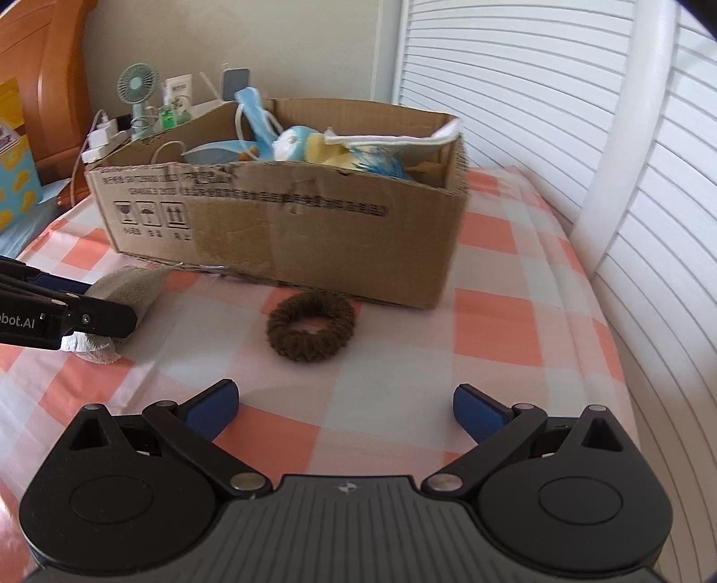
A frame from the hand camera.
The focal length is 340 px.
Q1. Where in 3D space is the brown hair scrunchie, relative to the camera? Use the camera axes x right, y up, z backward and give the answer in inches.
A1. [-1.0, -0.7, -6.4]

Q2. camera frame is x right, y up, z backward. where is the small fan, in inches?
A2. [-18.8, 20.0, -20.1]

